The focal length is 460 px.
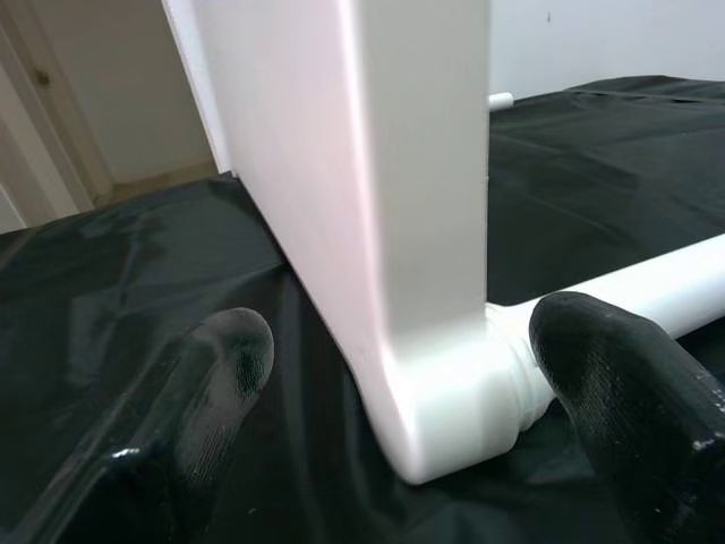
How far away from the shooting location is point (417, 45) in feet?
0.316

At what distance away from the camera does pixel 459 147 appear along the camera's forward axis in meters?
0.111

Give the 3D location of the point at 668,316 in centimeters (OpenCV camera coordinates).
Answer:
(11.1, 1.7, 16.7)

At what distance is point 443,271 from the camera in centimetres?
12.6

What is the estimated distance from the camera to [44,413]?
0.212 meters

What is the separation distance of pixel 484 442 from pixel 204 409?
0.307 ft

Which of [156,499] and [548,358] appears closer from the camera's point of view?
[156,499]

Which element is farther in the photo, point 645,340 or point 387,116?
point 387,116

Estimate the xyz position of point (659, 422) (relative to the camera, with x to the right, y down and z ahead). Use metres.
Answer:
(0.041, 0.021, 0.063)

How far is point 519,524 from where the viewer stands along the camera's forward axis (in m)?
0.133

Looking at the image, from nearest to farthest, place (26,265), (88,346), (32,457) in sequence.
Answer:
(32,457) < (88,346) < (26,265)

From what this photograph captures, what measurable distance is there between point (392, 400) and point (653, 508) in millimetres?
77

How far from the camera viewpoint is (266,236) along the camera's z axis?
14.27 inches

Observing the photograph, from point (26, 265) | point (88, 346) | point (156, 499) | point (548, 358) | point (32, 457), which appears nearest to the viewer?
point (156, 499)

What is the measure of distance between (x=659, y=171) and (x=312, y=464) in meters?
0.349

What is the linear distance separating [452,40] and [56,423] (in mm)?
225

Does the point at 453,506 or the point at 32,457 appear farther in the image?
the point at 32,457

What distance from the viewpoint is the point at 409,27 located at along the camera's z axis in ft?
0.309

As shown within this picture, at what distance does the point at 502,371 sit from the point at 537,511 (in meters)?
0.044

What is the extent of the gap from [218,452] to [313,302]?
0.184m

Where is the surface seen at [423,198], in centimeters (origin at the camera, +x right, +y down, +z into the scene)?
(1.4, -1.8, 11.4)

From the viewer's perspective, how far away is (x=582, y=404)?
0.273 ft

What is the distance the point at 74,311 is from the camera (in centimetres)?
29.9
